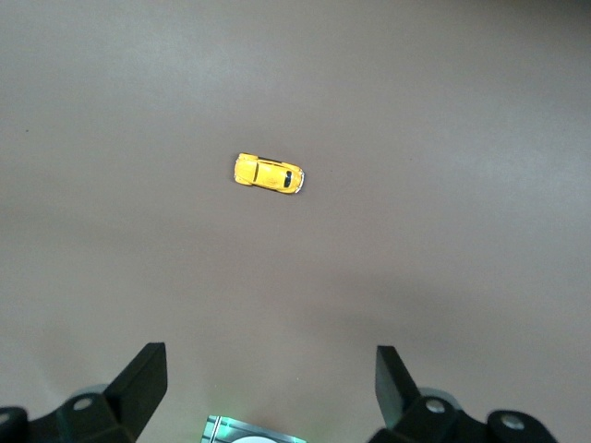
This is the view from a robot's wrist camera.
Work out how far the gripper fingertips are from the car. Answer: approx. 0.405 m
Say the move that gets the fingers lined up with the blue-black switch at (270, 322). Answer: I'd need a view that shows the blue-black switch, and this one doesn't.
